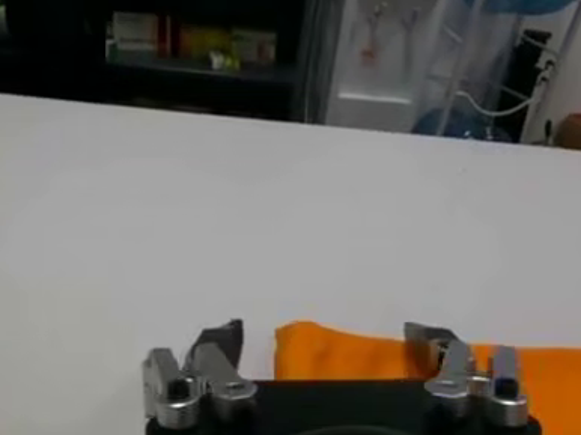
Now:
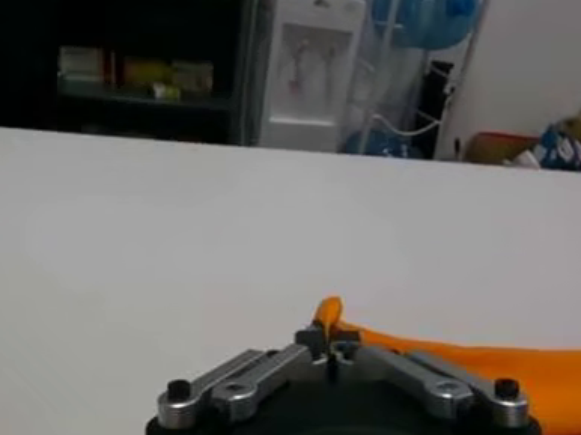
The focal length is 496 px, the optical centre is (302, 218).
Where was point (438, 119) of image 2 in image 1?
[529, 98]
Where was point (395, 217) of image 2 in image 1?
[579, 241]
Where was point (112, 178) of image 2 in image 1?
[147, 169]
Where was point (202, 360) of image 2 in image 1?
out of view
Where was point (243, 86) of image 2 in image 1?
[309, 57]
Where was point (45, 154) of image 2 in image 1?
[56, 130]
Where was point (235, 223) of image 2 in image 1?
[337, 249]
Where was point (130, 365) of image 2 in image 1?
out of view
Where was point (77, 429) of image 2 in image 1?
out of view
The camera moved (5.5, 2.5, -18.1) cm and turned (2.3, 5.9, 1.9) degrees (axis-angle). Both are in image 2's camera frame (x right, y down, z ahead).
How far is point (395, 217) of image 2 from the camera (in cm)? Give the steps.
Same point in image 1: (579, 241)
Lens distortion: small
Without the rotation = (579, 241) rotated by (-2.3, -5.9, -1.9) degrees = (517, 251)
Shift in x = 517 - 395 = 122 px
Pixels from centre = 517 - 302 = 215 px
Depth = (focal length * move right - pixels from centre * move ahead) / shift = (496 * 5.5 - 215 * (-18.1)) / 122 = (2728 - (-3891.5)) / 122 = 6619.5 / 122 = 54.3 cm
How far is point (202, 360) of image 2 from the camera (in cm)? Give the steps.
Same point in image 1: out of view, so can't triangulate
Estimated depth: about 32.1 cm
